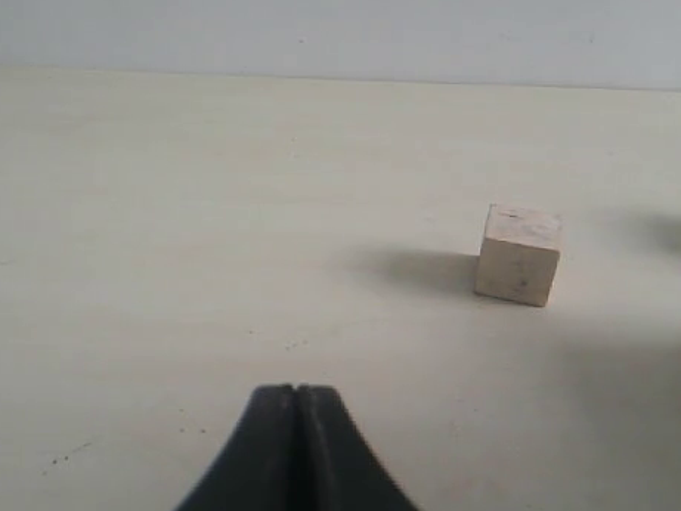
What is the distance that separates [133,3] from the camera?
0.63m

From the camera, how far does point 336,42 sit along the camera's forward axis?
2.126 ft

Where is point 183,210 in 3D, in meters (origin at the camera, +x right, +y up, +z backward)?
(-0.104, 0.030, -0.478)

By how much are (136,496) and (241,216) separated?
215mm

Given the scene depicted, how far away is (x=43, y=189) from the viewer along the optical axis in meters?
0.49

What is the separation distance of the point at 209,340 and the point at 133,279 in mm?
71

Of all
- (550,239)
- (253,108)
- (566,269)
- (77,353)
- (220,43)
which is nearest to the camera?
(77,353)

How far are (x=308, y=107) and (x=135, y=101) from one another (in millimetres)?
147

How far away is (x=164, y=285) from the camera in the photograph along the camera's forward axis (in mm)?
414

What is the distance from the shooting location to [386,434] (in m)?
0.34

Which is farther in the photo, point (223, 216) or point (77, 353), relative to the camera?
point (223, 216)

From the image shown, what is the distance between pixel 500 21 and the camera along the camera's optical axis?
63.8cm

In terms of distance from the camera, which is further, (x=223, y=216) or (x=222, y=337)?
(x=223, y=216)

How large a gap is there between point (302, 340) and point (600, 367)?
15.2cm

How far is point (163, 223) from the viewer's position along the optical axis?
464mm

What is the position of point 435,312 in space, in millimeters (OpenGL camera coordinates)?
(52, -32, -408)

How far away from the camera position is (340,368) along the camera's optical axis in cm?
36.9

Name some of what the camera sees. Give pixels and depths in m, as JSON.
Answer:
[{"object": "small cube", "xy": [520, 254], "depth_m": 0.402}]
